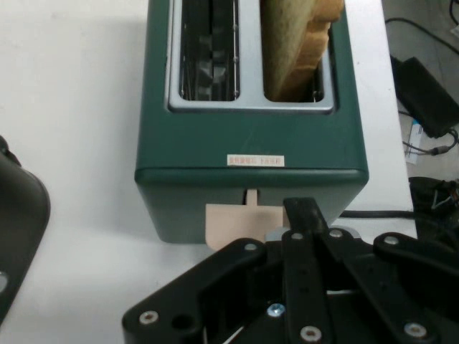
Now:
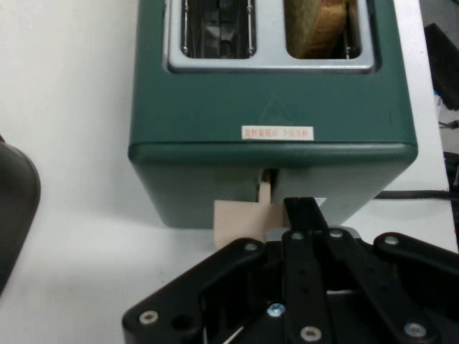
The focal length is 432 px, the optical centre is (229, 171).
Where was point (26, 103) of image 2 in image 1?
[38, 132]
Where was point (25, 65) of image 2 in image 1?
[37, 98]
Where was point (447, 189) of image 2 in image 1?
[411, 210]
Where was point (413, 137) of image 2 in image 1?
[364, 165]
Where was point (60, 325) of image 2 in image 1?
[66, 330]
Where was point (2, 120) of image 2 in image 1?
[16, 147]
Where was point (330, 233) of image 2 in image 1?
on the gripper
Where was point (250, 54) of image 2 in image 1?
[235, 96]
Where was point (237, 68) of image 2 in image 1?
[224, 109]
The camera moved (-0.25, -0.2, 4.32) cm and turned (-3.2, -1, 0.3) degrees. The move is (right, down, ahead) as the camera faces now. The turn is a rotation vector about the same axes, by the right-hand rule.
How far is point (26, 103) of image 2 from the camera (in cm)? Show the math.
In image 1: (38, 132)
Lens distortion: small
Corrected for the turn = (38, 132) rotated by (3.2, 1, -0.3) degrees = (45, 109)
Parallax in x = 45 - 26 = 19 px
Pixels from centre = 45 - 229 = -184 px
Depth = (focal length × move right - pixels from centre × move ahead) / parallax = (432 × (-0.25) - (-184) × 4.32) / 19 = (-108 - (-794.88)) / 19 = 686.88 / 19 = 36.2 cm
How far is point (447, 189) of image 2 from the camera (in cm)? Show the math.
In image 1: (411, 210)
Lens distortion: small
Corrected for the turn = (411, 210) rotated by (3.2, 1, -0.3) degrees = (419, 185)
Parallax in x = 419 - 447 = -28 px
Pixels from centre = 419 - 229 = 190 px
Depth = (focal length × move right - pixels from centre × move ahead) / parallax = (432 × (-0.25) - 190 × 4.32) / (-28) = (-108 - 820.8) / (-28) = -928.8 / (-28) = 33.2 cm
